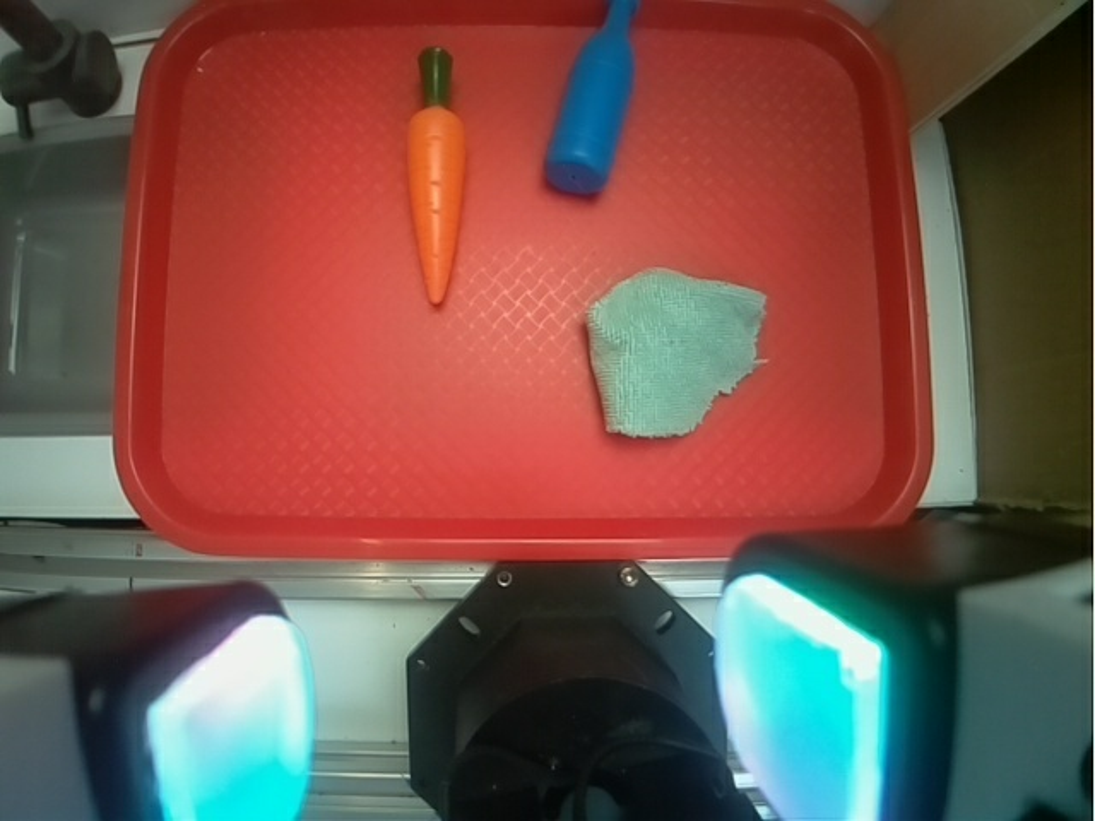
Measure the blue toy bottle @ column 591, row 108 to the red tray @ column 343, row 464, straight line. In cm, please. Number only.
22.0

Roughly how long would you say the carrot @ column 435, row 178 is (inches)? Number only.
5.4

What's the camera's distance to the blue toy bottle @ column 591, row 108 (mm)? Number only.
276

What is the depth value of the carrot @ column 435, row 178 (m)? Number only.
0.284

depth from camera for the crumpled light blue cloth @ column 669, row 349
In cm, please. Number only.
29.3

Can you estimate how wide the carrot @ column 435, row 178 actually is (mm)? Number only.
29

